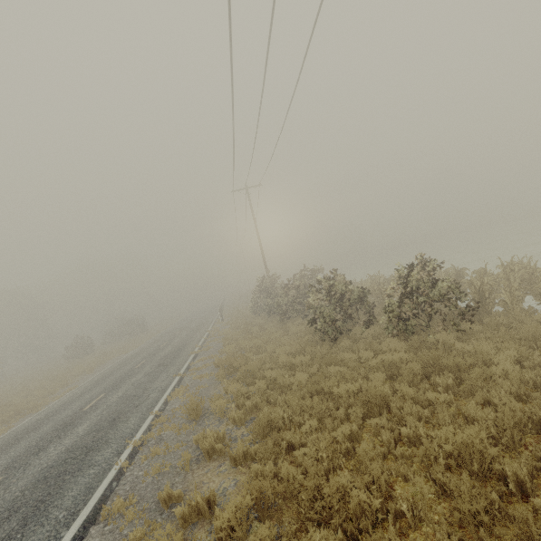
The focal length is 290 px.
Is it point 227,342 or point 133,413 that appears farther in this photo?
point 227,342

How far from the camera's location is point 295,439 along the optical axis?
5.93 metres

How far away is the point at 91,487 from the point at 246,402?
3835 millimetres

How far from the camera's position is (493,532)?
3251mm

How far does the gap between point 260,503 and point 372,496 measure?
5.47 feet

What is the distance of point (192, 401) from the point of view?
8.65 metres

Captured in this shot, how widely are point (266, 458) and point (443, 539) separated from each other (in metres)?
3.20

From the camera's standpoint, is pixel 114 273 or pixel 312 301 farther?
pixel 114 273

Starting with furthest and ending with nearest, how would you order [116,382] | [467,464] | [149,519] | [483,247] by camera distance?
[483,247]
[116,382]
[149,519]
[467,464]

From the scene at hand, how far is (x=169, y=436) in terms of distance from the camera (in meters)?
8.19

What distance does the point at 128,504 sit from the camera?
571 cm

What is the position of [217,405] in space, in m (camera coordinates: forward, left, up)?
(9.14, 1.67, -4.23)

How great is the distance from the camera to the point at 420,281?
9810mm

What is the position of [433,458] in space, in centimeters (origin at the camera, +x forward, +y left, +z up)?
(451, -253, -291)

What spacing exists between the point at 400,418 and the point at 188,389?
27.5 feet

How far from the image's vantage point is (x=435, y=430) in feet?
16.5

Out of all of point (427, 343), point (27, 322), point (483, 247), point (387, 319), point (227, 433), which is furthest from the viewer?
point (27, 322)

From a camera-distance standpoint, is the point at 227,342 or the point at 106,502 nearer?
the point at 106,502

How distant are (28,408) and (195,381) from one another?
10.4 meters
